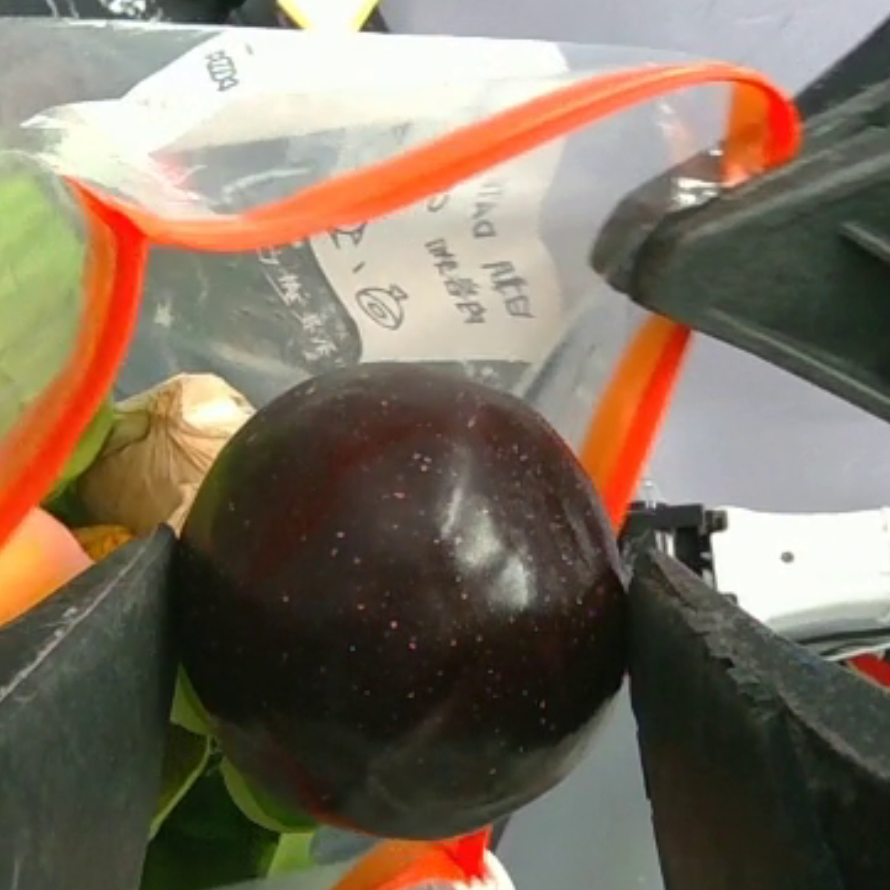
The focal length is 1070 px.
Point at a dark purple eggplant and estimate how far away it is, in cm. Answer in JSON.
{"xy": [400, 637], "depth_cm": 11.9}
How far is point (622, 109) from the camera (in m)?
0.16
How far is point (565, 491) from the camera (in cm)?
13.3
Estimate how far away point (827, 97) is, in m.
0.18
